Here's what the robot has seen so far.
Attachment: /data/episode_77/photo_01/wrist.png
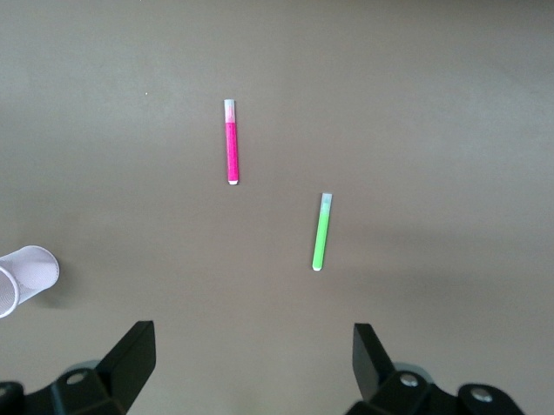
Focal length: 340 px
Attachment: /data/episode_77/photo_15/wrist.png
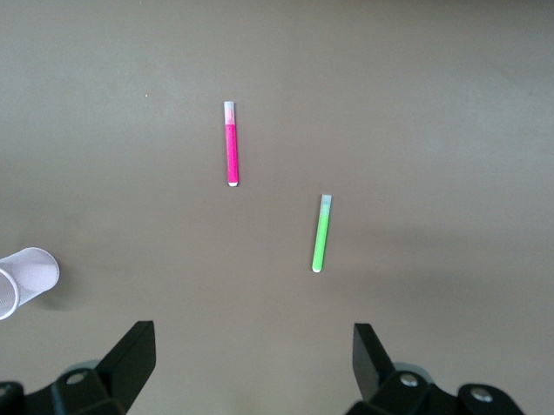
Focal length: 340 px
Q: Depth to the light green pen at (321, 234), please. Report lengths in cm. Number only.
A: 56
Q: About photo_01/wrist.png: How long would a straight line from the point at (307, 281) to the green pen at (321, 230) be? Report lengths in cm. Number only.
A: 10
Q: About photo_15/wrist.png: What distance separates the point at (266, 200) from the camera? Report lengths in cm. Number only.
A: 56
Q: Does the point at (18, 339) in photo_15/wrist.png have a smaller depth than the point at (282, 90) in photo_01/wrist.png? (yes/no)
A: no
